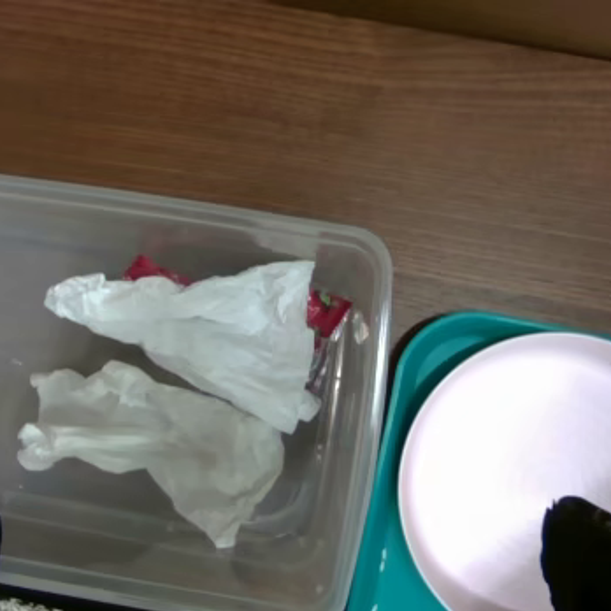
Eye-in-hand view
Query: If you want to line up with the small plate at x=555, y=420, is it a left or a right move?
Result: Right.
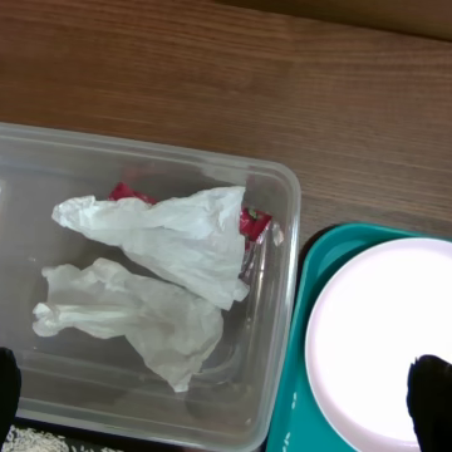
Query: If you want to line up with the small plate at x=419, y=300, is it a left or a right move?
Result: Right.
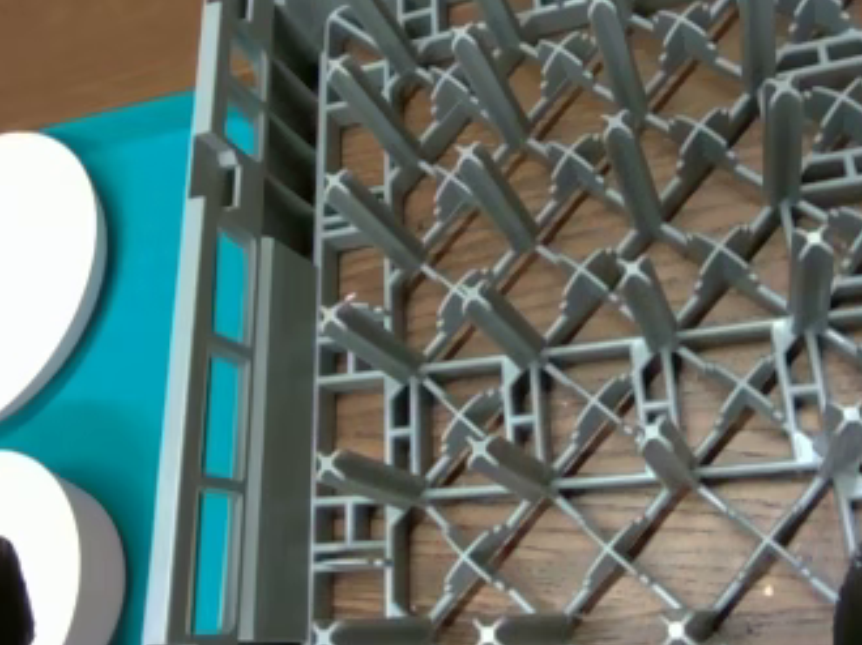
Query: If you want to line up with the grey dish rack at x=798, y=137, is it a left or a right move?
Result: Right.
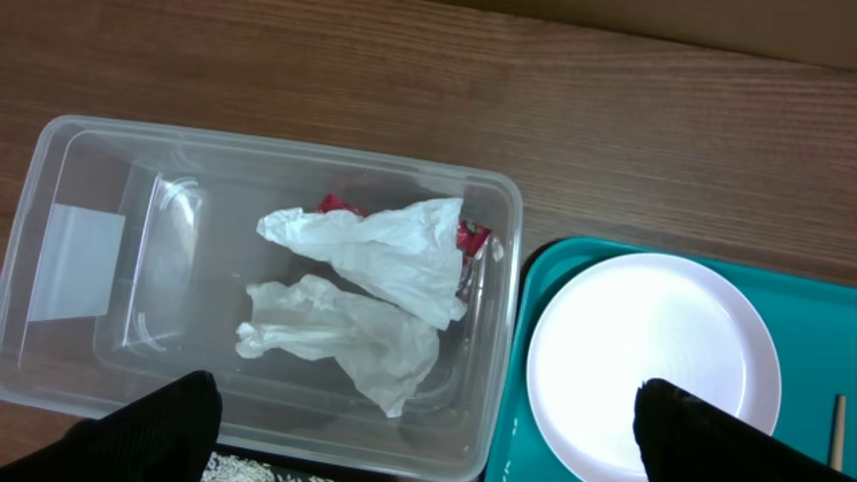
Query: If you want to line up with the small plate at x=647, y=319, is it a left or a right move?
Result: Right.
